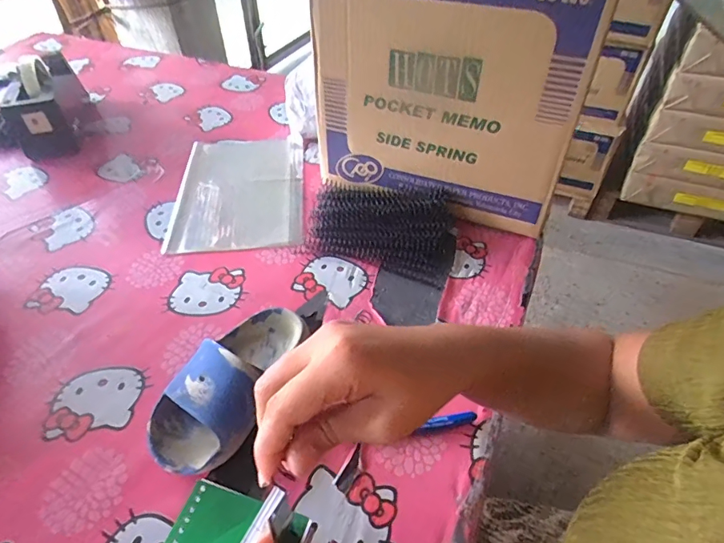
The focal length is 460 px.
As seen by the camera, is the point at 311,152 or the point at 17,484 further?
the point at 311,152

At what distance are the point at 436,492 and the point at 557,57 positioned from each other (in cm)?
40.1

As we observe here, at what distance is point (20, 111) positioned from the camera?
67.8 cm

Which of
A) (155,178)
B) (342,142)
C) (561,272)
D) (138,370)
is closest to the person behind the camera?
(138,370)

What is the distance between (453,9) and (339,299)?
31.4 cm

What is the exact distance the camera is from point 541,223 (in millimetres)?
562

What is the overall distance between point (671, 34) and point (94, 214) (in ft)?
5.245

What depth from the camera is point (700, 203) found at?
5.620 feet

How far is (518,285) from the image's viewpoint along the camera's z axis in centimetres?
52.8

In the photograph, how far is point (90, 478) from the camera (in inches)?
15.28

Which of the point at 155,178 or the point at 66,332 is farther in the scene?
the point at 155,178

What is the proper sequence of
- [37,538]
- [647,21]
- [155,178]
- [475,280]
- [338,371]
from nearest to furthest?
[338,371]
[37,538]
[475,280]
[155,178]
[647,21]

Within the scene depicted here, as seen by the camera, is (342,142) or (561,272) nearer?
(342,142)

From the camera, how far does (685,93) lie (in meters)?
1.478

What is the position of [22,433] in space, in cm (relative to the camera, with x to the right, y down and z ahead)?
(-30.5, 14.6, 41.6)

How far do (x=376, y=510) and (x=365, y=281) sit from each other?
0.248 metres

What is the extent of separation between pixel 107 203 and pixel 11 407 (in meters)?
0.315

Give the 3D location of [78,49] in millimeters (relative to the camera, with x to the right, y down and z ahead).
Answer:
(-650, -509, 1059)

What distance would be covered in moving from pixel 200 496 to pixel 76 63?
40.68 inches

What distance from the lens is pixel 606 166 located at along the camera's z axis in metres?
1.792

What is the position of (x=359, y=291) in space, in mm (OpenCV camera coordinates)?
(-2, 22, 529)

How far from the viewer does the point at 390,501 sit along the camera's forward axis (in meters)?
0.371

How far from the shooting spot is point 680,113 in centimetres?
152.1
